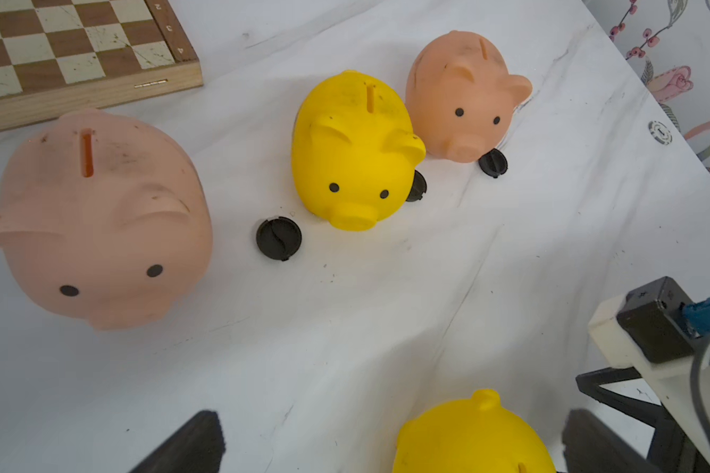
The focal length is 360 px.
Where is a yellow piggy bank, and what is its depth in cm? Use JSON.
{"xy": [358, 150], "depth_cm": 24.2}
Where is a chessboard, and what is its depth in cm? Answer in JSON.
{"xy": [14, 48], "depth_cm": 26.5}
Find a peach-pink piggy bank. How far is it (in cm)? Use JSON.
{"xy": [99, 222], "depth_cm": 17.3}
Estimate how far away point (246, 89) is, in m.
0.348
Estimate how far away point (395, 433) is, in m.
0.266
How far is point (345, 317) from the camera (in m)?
0.290
